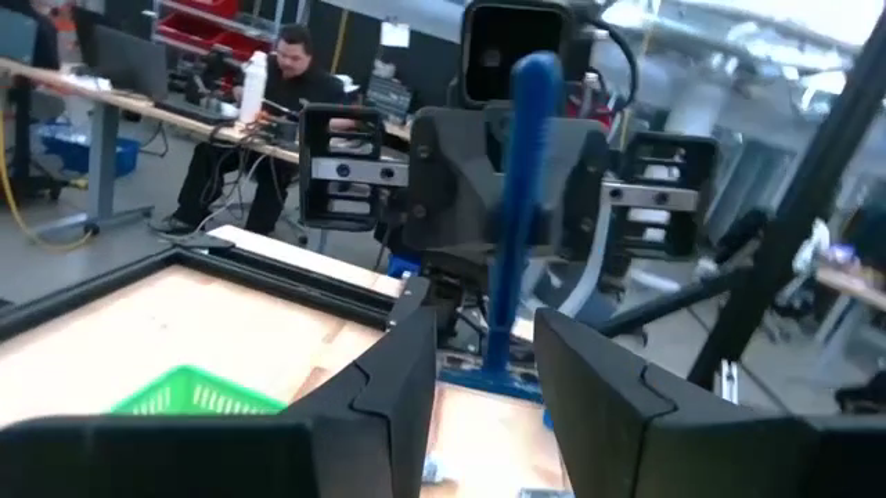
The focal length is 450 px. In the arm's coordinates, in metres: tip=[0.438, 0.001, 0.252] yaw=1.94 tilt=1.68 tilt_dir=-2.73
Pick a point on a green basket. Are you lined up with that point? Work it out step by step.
Green basket: at (188, 393)
Going straight down, the gripper lands: below the image
Offset right in the image ≈ -0.156 m
Offset up in the image ≈ 0.206 m
Image right, in the arm's axes = (cos(yaw), sin(yaw)) = (cos(1.94), sin(1.94)) = (-0.361, 0.933)
Image up, in the arm's axes = (-sin(yaw), cos(yaw)) = (-0.933, -0.361)
Move = offset right × image right + offset up × image up = -0.156 × (-0.361, 0.933) + 0.206 × (-0.933, -0.361) = (-0.136, -0.220) m
Target = tip + move = (0.438, 0.001) + (-0.136, -0.220) = (0.302, -0.219) m
Distance to move = √((-0.136)² + (-0.220)²) = 0.259 m
Lined up (within 0.02 m)? 0.259 ≥ 0.02, so no
